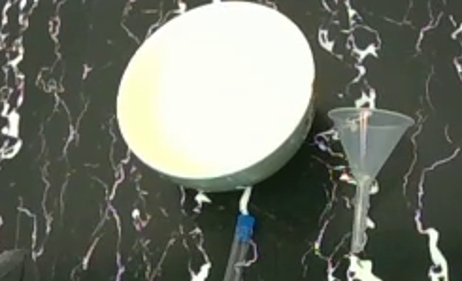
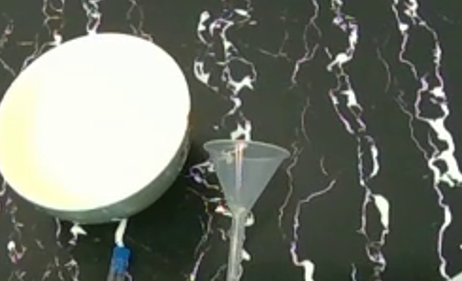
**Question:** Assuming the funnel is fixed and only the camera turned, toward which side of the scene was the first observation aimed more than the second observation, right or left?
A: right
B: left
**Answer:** B

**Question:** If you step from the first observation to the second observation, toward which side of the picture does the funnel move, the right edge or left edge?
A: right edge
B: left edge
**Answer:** B

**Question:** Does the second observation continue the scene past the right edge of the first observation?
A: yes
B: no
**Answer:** A

